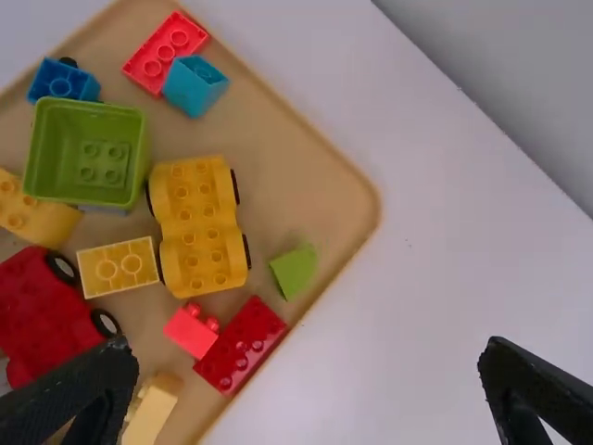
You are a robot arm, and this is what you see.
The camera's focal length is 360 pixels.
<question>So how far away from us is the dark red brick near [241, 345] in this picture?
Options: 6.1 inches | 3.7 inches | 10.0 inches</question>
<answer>10.0 inches</answer>
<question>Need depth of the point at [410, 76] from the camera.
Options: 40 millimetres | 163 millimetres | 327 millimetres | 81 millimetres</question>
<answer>327 millimetres</answer>
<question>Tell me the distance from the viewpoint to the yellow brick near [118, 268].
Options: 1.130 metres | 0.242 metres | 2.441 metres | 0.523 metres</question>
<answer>0.242 metres</answer>
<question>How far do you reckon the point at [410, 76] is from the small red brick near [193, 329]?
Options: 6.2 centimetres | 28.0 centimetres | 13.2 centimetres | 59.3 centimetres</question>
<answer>28.0 centimetres</answer>
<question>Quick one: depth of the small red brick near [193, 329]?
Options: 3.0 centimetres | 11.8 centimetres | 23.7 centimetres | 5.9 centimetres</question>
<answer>23.7 centimetres</answer>
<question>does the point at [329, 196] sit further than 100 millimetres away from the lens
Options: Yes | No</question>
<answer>Yes</answer>
